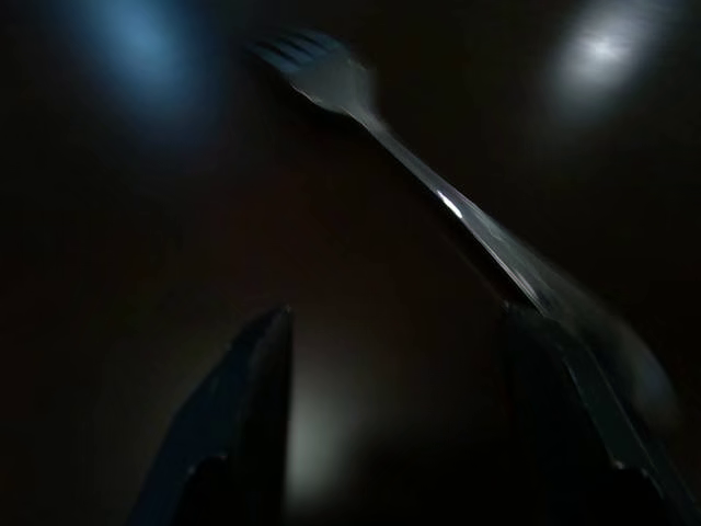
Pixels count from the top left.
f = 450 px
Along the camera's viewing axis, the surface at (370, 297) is 119mm out.
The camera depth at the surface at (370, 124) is 140mm.
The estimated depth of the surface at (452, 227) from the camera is 125mm.
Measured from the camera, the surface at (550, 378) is 78mm away.
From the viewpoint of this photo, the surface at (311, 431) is 101mm away.
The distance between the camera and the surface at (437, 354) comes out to 111mm.
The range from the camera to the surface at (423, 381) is 108mm.
